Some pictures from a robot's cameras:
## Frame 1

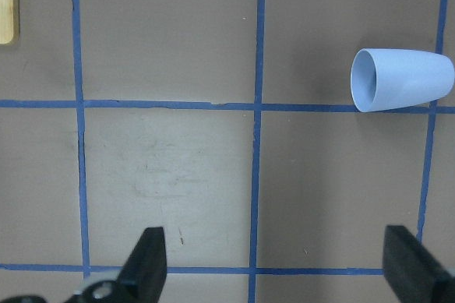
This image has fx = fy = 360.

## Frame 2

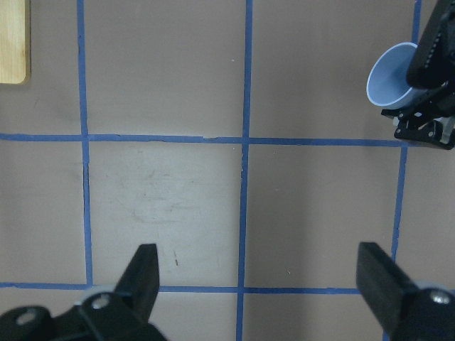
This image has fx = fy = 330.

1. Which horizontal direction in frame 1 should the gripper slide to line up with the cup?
right
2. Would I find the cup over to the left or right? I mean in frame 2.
right
